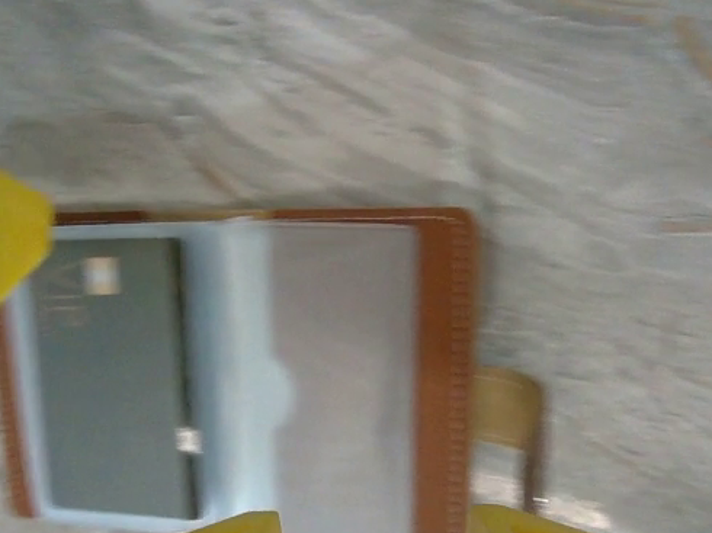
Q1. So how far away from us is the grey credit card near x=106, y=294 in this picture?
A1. 168 mm

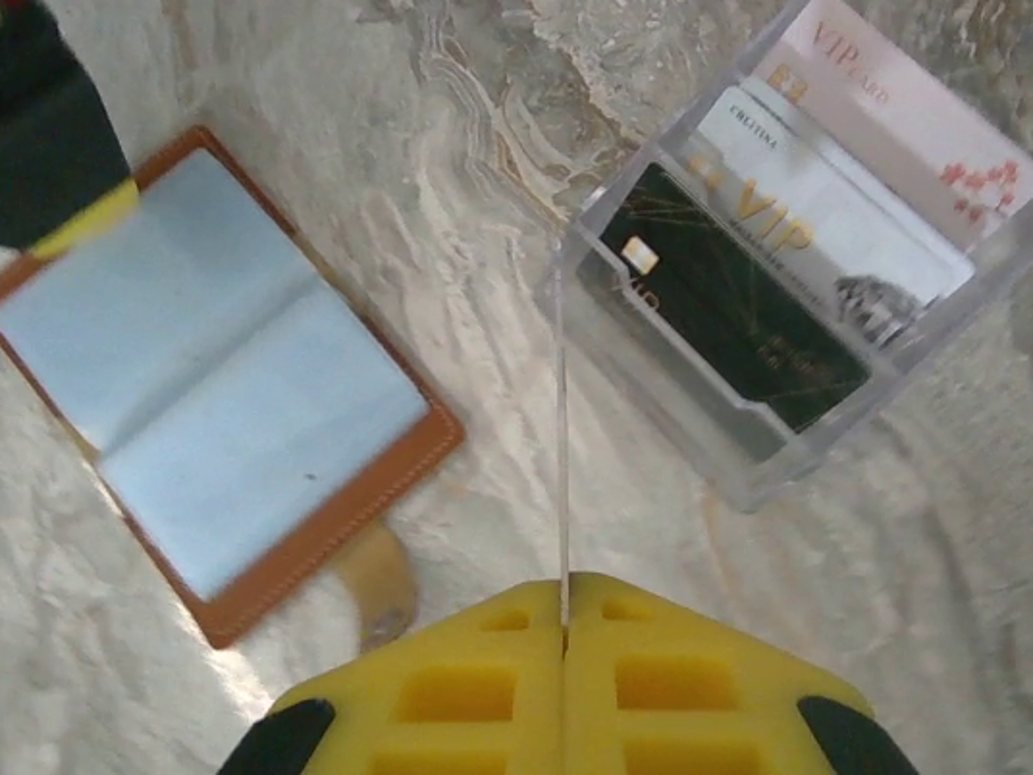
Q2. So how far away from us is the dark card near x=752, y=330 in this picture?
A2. 229 mm

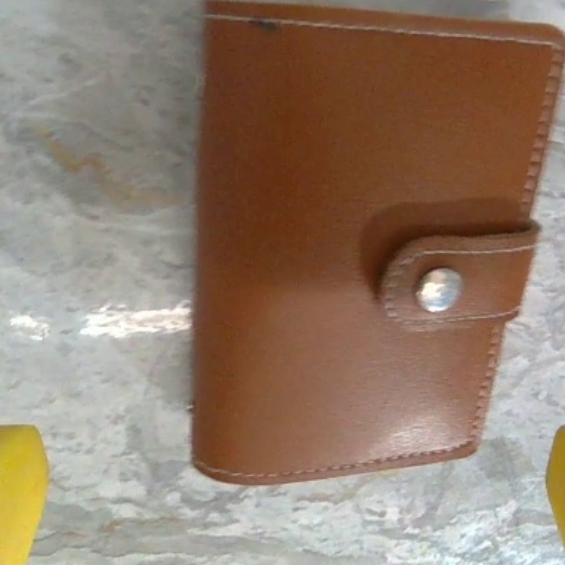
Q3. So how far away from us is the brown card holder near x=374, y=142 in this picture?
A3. 110 mm

